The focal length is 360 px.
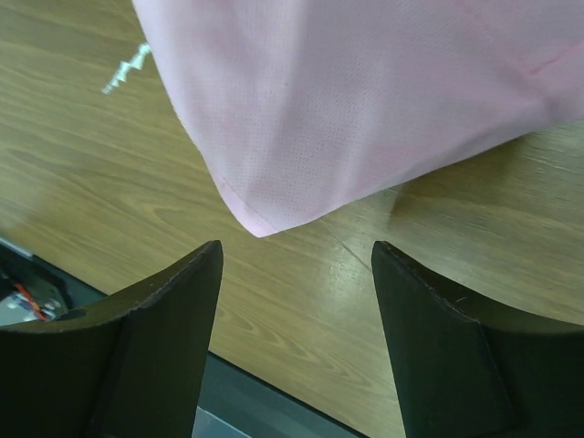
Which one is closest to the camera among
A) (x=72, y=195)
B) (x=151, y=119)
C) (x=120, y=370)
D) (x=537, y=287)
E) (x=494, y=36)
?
(x=120, y=370)

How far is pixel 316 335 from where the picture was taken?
0.717ft

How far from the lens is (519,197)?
12.7 centimetres

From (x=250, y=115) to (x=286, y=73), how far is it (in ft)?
0.082

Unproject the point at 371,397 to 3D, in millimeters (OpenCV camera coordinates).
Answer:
(47, 113, 227)

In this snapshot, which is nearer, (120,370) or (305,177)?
(120,370)

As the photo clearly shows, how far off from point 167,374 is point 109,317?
0.027 meters

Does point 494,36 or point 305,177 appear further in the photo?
point 305,177

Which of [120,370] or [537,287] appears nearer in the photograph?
[120,370]

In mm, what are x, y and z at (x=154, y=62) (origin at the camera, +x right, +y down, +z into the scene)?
(-66, -73, 166)

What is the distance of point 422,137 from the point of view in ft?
0.407

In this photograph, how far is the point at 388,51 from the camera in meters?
0.114

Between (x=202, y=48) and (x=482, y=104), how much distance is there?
0.346ft

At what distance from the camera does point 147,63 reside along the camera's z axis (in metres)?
0.168

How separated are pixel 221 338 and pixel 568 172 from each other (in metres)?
0.238

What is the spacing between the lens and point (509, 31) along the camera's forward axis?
0.101m

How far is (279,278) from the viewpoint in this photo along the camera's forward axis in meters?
0.206

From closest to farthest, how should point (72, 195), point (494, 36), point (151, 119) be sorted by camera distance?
1. point (494, 36)
2. point (151, 119)
3. point (72, 195)

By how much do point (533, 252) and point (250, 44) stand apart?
0.432 feet

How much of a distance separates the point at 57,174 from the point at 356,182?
0.221 meters

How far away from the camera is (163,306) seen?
84mm

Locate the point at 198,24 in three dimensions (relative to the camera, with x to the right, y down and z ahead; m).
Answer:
(-0.038, -0.075, 0.137)

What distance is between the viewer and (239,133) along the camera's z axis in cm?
15.5
